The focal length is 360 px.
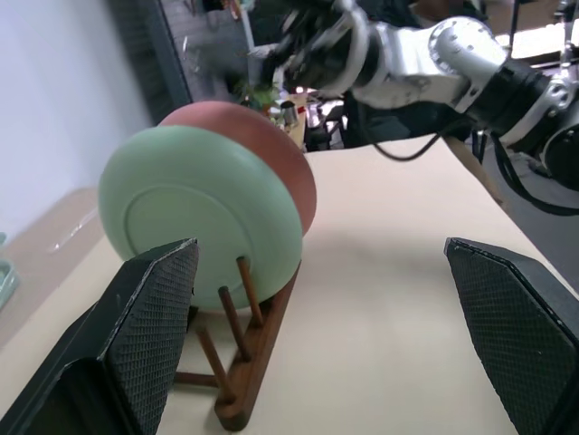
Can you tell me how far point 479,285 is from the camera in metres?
0.09

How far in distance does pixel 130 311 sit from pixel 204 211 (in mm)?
210

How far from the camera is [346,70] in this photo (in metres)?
0.28

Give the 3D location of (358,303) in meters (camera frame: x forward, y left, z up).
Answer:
(0.349, -0.068, -0.081)

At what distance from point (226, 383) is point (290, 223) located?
0.412 feet

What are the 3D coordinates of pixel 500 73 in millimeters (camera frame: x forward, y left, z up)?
(286, -173, 119)

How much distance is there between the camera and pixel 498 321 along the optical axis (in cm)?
7.7

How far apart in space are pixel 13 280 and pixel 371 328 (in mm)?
475

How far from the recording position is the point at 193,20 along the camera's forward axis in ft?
3.63

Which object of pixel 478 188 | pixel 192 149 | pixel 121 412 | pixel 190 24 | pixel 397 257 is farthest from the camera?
pixel 190 24

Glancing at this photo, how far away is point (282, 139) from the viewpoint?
32.6cm

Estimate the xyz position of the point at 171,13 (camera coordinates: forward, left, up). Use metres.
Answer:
(0.970, 0.323, 0.570)

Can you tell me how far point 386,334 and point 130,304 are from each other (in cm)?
28.4

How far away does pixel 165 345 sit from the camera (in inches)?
3.01

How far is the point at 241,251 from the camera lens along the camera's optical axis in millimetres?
283

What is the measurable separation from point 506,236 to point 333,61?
283 mm

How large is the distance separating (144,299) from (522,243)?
0.42 metres

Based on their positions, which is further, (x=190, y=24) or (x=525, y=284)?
(x=190, y=24)

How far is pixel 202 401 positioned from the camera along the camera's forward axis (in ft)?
0.94

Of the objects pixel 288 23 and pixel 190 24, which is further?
pixel 190 24

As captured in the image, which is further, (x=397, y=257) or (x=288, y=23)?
(x=397, y=257)

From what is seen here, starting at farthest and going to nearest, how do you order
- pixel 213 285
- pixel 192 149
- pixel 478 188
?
pixel 478 188, pixel 213 285, pixel 192 149

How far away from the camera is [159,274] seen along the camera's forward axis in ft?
0.25
